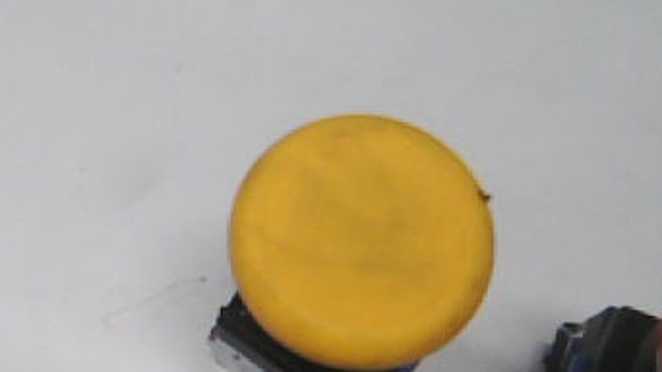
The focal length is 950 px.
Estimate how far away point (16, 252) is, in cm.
21.2
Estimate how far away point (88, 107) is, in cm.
22.2
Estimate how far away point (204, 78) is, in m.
0.224
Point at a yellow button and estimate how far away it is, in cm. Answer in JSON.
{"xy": [362, 225], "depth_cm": 13.4}
